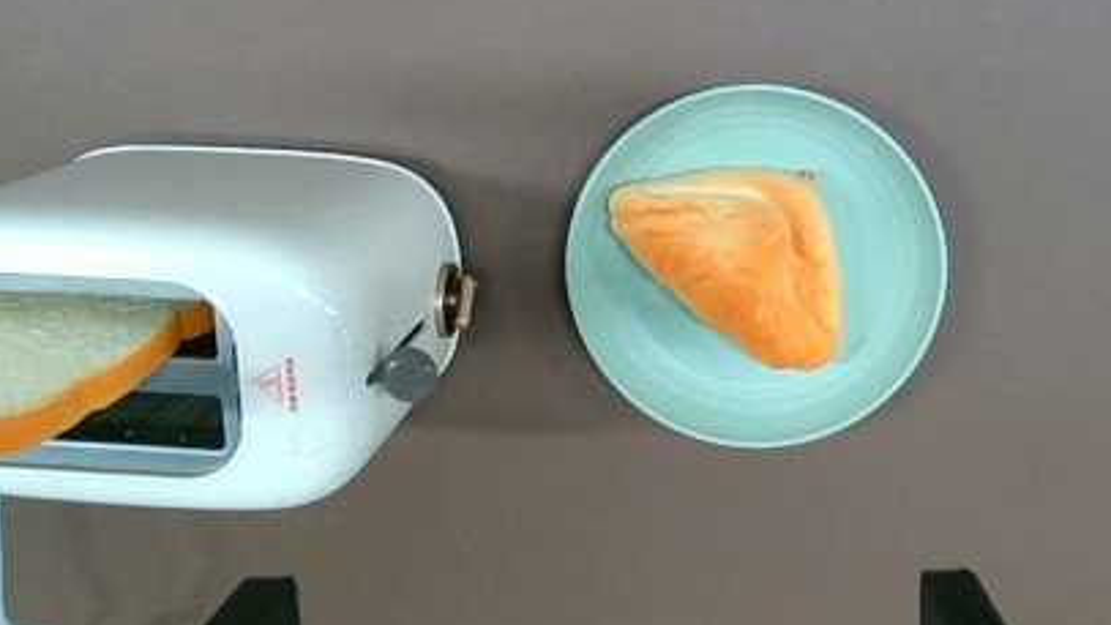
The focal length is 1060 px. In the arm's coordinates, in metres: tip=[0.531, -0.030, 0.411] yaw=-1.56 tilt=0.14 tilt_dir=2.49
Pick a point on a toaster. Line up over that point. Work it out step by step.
Toaster: pixel (320, 255)
Going straight down, the gripper lands at: (735, 123)
Error right in the picture ≈ -0.167 m
Error up in the picture ≈ -0.031 m
Picture right, in the arm's axes = (cos(yaw), sin(yaw)) = (cos(-1.56), sin(-1.56)) = (0.011, -1.000)
Picture up, in the arm's axes = (-sin(yaw), cos(yaw)) = (1.000, 0.011)
Move = error right * picture right + error up * picture up = -0.167 * (0.011, -1.000) + (-0.031) * (1.000, 0.011) = (-0.033, 0.167) m
New position = tip + move = (0.531, -0.030) + (-0.033, 0.167) = (0.498, 0.137) m
Distance to move = sqrt((-0.033)^2 + 0.167^2) = 0.170 m
Lined up before moving (within 0.02 m)? 0.170 >= 0.02, so no
